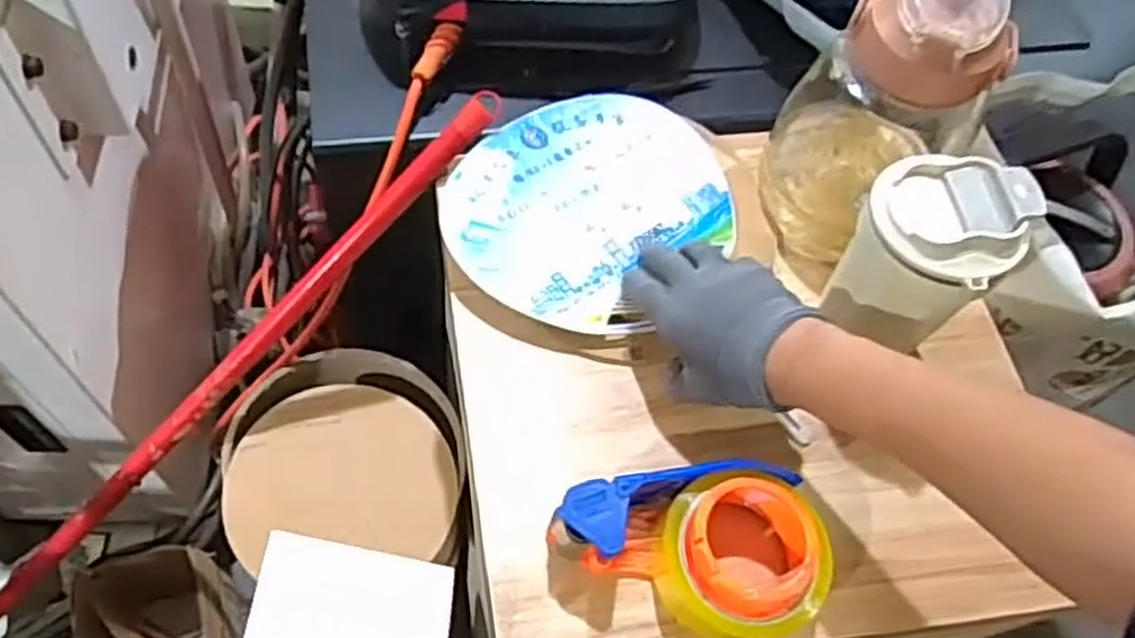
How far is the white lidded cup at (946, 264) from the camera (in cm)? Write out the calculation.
Edge pixels: (977, 156), (891, 349)
Real span ≈ 13.4 cm
Apparent span = √((977 - 891)² + (349 - 156)²) = 211 px
Focal length ≈ 870 px
Depth = focal length · real span / apparent span = 870 · 13.4 / 211 = 55.3 cm
